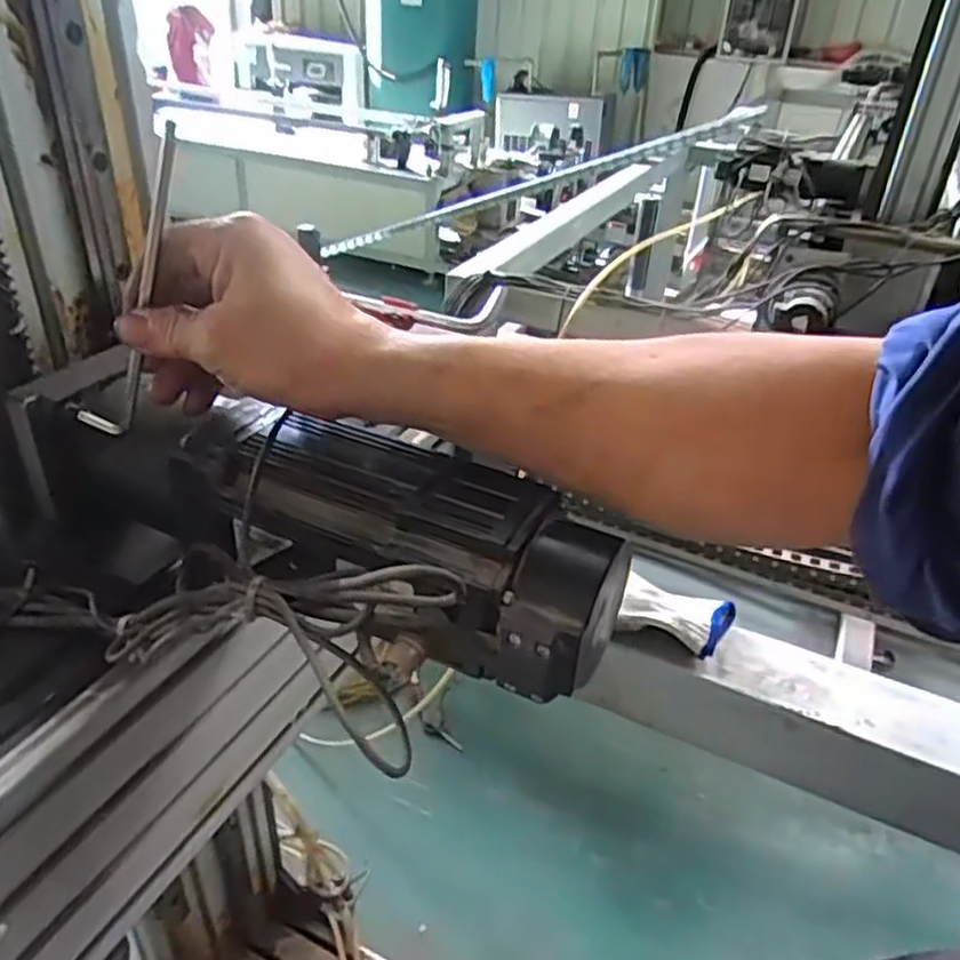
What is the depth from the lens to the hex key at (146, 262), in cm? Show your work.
Opposite edges: (176, 125), (83, 424)
Real span across the view ≈ 14.4 cm
Span in the image = √((176 − 83)² + (424 − 125)²) = 313 px
Focal length ≈ 790 px
Distance = focal length × real span / span in the image = 790 × 14.4 / 313 = 36.3 cm
